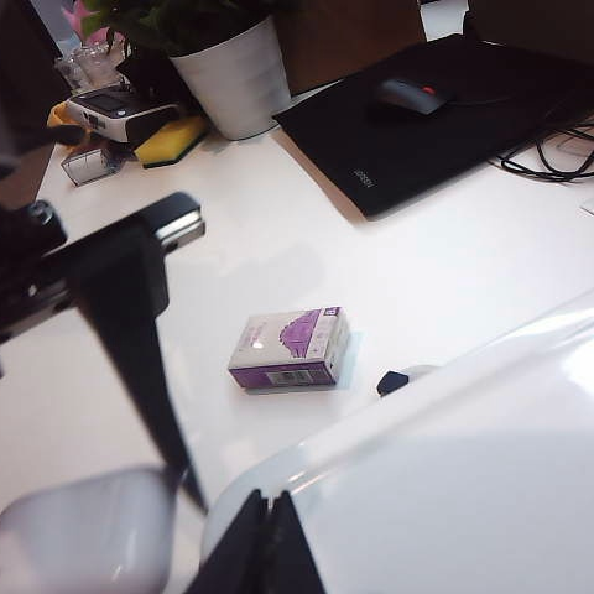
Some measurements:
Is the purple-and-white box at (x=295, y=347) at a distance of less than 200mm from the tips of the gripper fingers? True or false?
false

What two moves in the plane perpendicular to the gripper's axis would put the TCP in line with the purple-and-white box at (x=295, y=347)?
17mm to the left, 150mm down

